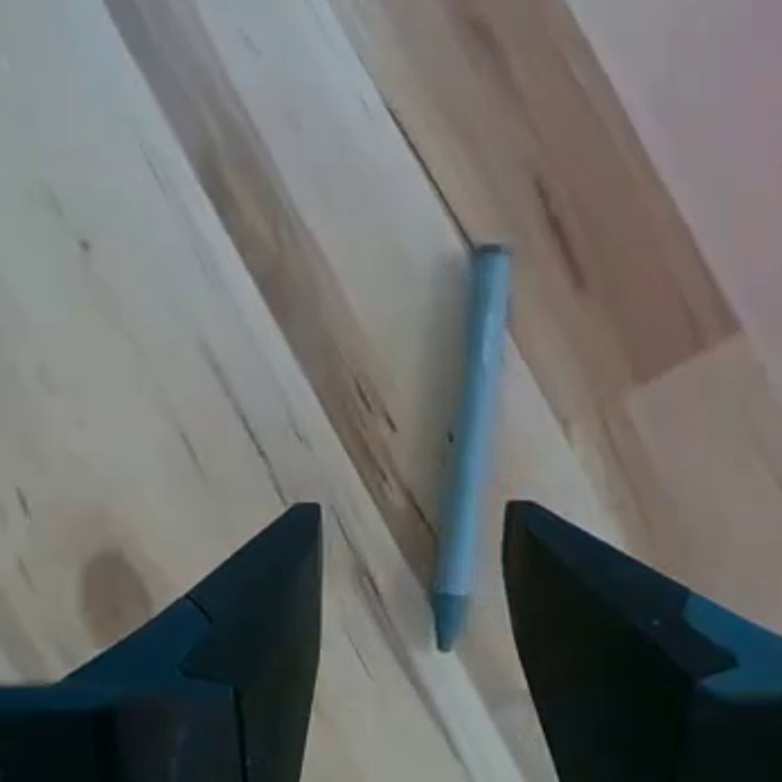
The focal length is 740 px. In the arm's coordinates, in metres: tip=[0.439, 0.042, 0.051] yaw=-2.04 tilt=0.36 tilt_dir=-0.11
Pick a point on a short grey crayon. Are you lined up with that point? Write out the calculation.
Short grey crayon: at (463, 440)
Going straight down, the gripper lands at: (432, 486)
Gap right in the image ≈ 0.006 m
Gap up in the image ≈ 0.010 m
Image right, in the arm's axes = (cos(yaw), sin(yaw)) = (cos(-2.04), sin(-2.04)) = (-0.452, -0.892)
Image up, in the arm's axes = (-sin(yaw), cos(yaw)) = (0.892, -0.452)
Move = gap right × image right + gap up × image up = 0.006 × (-0.452, -0.892) + 0.010 × (0.892, -0.452) = (0.006, -0.010) m
New position = tip + move = (0.439, 0.042) + (0.006, -0.010) = (0.445, 0.032) m
Distance to move = √(0.006² + (-0.010)²) = 0.012 m
Lined up (within 0.02 m)? 0.012 < 0.02, so yes
